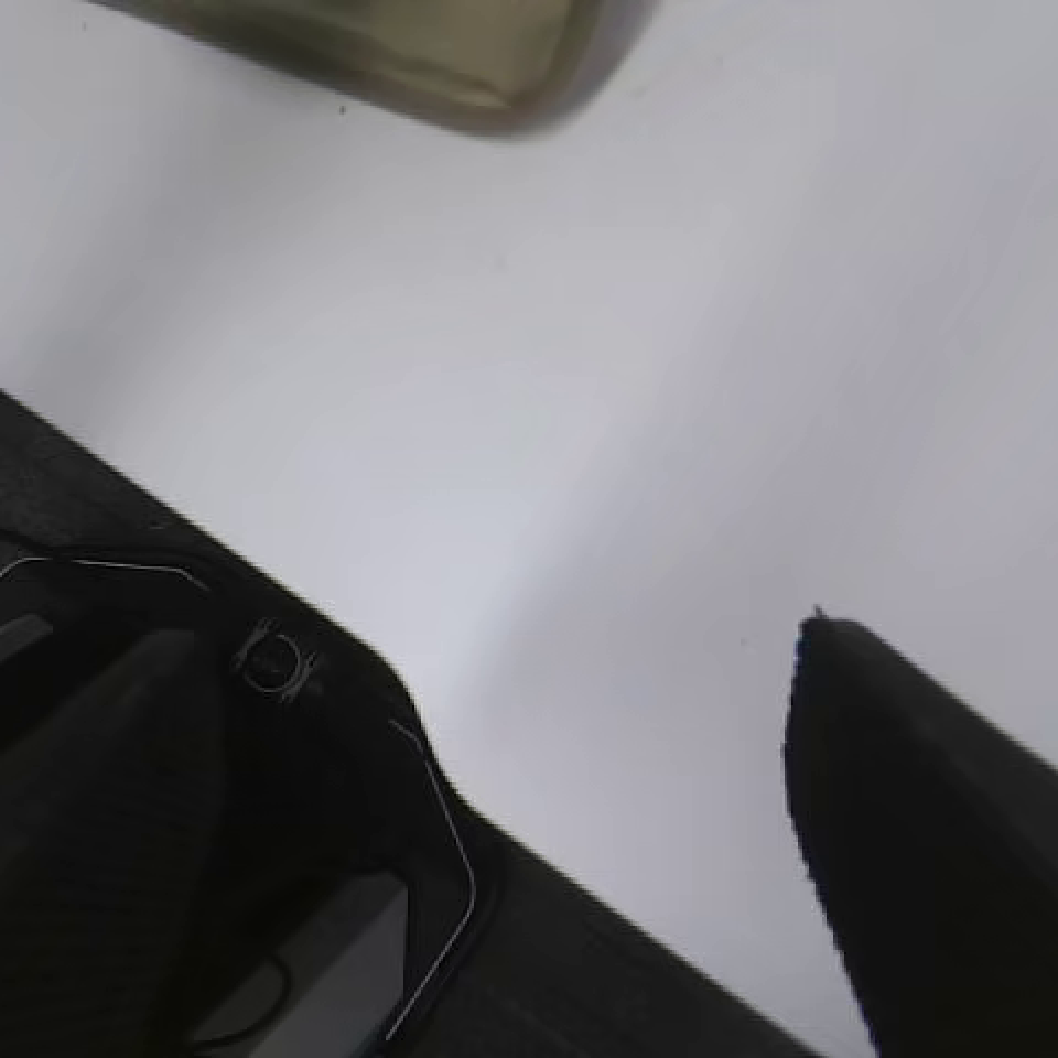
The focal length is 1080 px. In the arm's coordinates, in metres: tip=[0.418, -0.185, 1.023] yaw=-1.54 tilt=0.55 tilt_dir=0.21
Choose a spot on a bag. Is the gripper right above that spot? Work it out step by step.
Bag: at (404, 56)
Going straight down, the gripper lands at: (574, 642)
Offset right in the image ~ -0.057 m
Offset up in the image ~ 0.208 m
Image right, in the arm's axes = (cos(yaw), sin(yaw)) = (cos(-1.54), sin(-1.54)) = (0.031, -1.000)
Image up, in the arm's axes = (-sin(yaw), cos(yaw)) = (1.000, 0.031)
Move = offset right * image right + offset up * image up = -0.057 * (0.031, -1.000) + 0.208 * (1.000, 0.031) = (0.206, 0.063) m
Goal = tip + move = (0.418, -0.185) + (0.206, 0.063) = (0.624, -0.122) m
Distance to move = sqrt(0.206**2 + 0.063**2) = 0.215 m
Lined up (within 0.02 m)? 0.215 >= 0.02, so no
